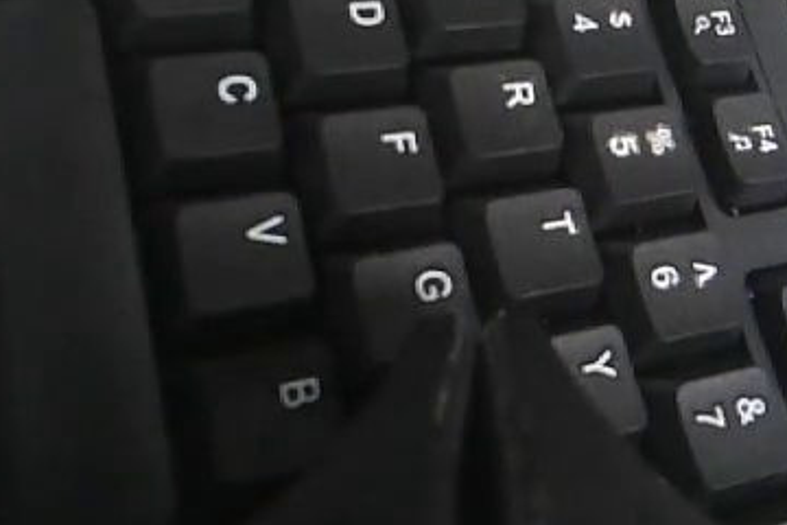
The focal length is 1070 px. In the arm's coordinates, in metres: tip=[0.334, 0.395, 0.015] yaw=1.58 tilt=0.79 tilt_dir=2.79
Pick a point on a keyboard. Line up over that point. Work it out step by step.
Keyboard: at (237, 22)
Where the gripper would land: (461, 453)
Error right in the image: about -0.030 m
Error up in the image: about 0.051 m
Image right, in the arm's axes = (cos(yaw), sin(yaw)) = (cos(1.58), sin(1.58)) = (-0.009, 1.000)
Image up, in the arm's axes = (-sin(yaw), cos(yaw)) = (-1.000, -0.009)
Move = error right * image right + error up * image up = -0.030 * (-0.009, 1.000) + 0.051 * (-1.000, -0.009) = (-0.051, -0.030) m
Goal = tip + move = (0.334, 0.395) + (-0.051, -0.030) = (0.283, 0.365) m
Distance to move = sqrt((-0.051)^2 + (-0.030)^2) = 0.059 m
Lined up before the move (within 0.02 m)? 0.059 >= 0.02, so no
